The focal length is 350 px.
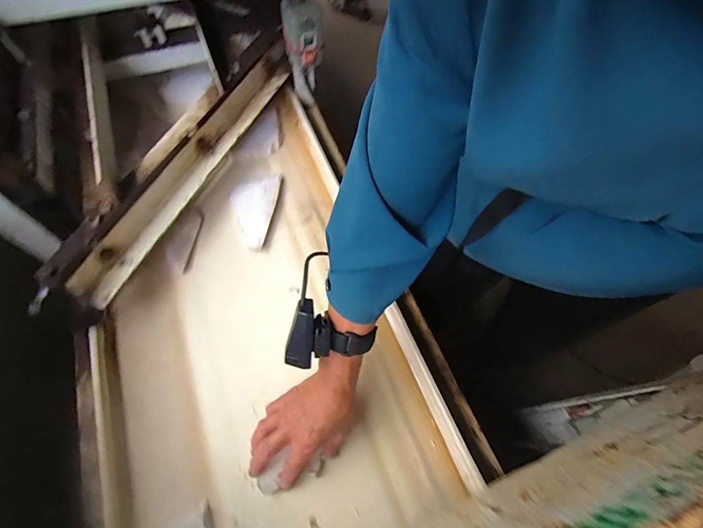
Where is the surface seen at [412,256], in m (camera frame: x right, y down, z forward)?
(0.055, -0.006, 0.312)

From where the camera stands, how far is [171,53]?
663mm

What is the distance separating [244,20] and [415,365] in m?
0.780

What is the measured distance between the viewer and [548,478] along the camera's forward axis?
0.920 feet

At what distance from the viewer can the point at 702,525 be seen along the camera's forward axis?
15.7cm

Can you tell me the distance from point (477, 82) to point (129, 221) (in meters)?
0.510

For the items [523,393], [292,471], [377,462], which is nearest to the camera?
[292,471]

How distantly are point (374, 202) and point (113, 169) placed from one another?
0.405 m

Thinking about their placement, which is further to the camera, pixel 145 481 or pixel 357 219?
pixel 145 481

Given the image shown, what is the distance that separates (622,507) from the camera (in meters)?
0.189

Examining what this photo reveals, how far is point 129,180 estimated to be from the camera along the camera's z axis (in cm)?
49.9

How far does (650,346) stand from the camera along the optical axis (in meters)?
0.908

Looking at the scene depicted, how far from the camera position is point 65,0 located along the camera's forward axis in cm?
50.1

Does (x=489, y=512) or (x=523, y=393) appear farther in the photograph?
(x=523, y=393)

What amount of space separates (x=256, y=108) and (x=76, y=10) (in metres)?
0.280

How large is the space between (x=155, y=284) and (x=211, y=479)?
0.954ft

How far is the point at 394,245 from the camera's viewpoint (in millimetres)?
307

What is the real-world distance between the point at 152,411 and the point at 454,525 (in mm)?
406

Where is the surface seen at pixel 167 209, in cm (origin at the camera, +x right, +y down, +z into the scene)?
(-27.8, -8.3, 52.8)

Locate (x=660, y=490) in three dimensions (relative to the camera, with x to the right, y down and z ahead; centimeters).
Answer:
(16.6, 12.2, 18.7)

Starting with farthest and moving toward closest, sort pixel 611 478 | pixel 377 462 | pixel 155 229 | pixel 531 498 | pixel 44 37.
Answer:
pixel 44 37 > pixel 155 229 > pixel 377 462 > pixel 531 498 > pixel 611 478

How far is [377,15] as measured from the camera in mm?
1807
